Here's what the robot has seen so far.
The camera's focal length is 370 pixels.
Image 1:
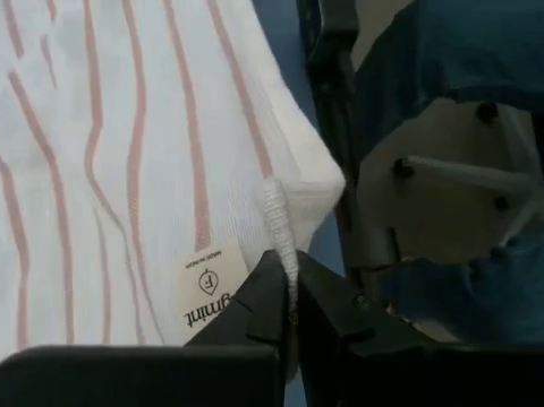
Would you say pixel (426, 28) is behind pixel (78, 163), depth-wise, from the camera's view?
yes

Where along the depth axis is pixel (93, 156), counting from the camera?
~23.9 centimeters

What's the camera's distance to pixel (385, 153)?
~116.6 centimeters

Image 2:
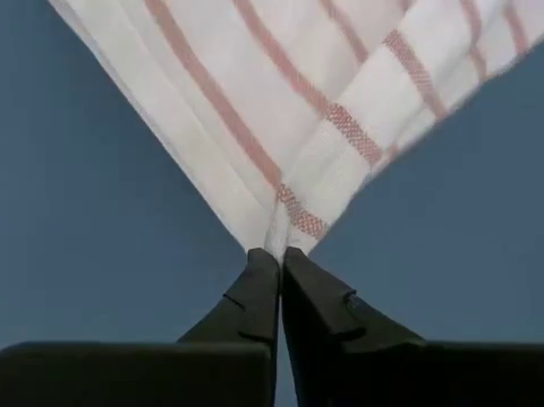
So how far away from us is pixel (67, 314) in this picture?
~15.7 centimeters

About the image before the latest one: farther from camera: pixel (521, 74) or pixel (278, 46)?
pixel (521, 74)

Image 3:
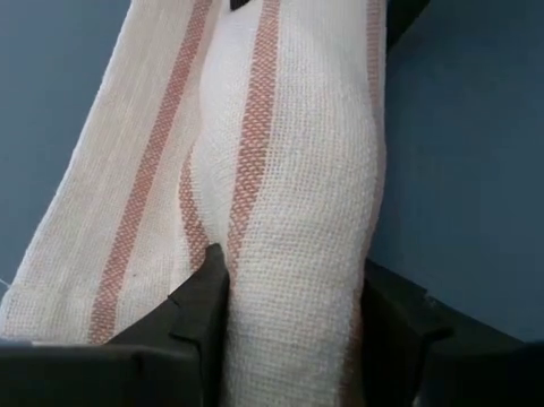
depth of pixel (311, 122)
~9.0 centimeters

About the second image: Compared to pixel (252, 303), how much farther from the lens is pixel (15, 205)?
~7.2 centimeters

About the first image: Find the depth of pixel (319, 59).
~27.1 centimeters

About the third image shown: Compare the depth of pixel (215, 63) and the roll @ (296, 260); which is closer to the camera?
the roll @ (296, 260)

